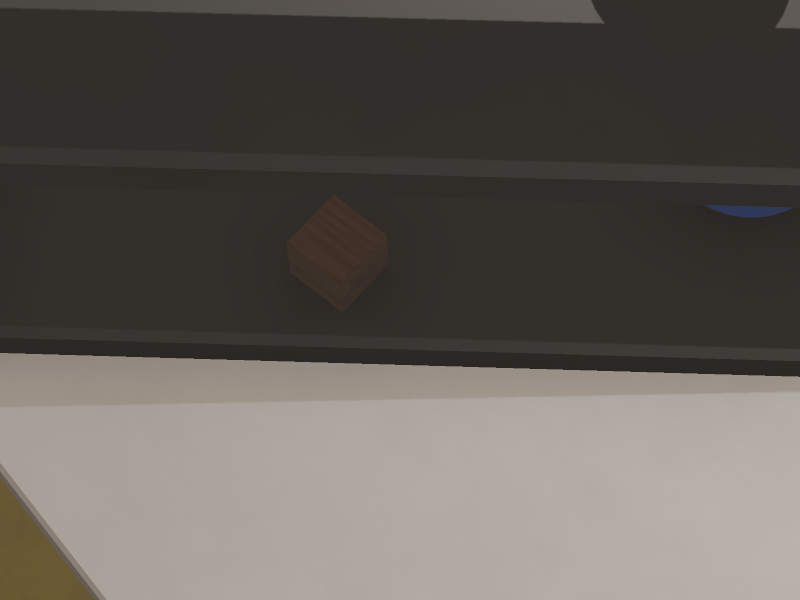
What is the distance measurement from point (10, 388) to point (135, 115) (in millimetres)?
182

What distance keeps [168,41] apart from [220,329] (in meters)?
0.155

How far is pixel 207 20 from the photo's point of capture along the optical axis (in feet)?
2.359

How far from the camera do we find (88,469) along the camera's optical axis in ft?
2.697

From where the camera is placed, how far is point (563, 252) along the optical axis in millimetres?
844

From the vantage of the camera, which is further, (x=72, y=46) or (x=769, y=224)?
(x=769, y=224)

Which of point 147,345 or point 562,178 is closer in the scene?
point 562,178

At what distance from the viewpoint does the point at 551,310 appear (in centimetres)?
83.3

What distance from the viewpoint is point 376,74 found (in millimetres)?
709

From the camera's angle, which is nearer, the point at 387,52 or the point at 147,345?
the point at 387,52

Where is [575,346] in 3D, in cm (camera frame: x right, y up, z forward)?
(7.1, -1.9, 82.6)

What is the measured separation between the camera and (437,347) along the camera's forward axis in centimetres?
82.6

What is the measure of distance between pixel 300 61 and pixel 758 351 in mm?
237

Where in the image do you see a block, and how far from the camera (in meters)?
(337, 253), 0.813 meters

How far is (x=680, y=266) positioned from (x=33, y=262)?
0.881 feet

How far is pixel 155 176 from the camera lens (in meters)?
0.700

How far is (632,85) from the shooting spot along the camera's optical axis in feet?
2.317

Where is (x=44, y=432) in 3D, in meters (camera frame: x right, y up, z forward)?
(-0.145, -0.054, 0.829)
